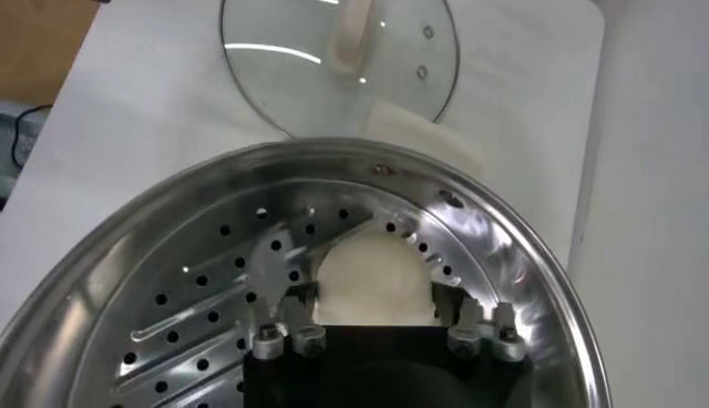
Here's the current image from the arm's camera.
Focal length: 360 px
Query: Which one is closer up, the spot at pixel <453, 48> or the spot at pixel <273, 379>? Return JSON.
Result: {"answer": "spot at pixel <273, 379>"}
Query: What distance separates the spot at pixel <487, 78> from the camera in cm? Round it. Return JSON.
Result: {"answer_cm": 46}
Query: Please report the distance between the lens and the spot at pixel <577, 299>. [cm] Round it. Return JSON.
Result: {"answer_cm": 22}
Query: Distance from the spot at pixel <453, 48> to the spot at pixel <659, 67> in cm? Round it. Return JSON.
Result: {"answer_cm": 24}
